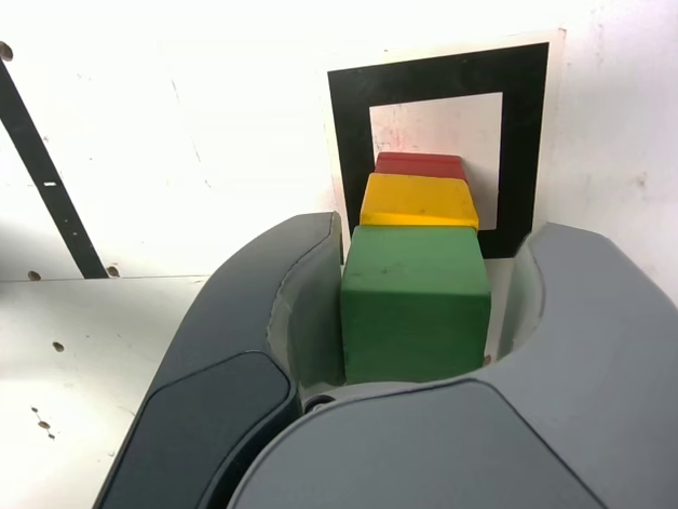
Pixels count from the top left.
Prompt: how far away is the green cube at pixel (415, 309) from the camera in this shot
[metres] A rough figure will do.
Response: ~0.11 m

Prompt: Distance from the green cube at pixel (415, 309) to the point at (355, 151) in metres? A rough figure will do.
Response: ~0.12 m

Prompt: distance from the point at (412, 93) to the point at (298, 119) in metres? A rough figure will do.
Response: ~0.06 m

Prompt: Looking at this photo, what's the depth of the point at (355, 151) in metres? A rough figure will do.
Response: ~0.22 m

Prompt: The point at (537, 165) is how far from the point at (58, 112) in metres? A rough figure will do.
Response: ~0.26 m

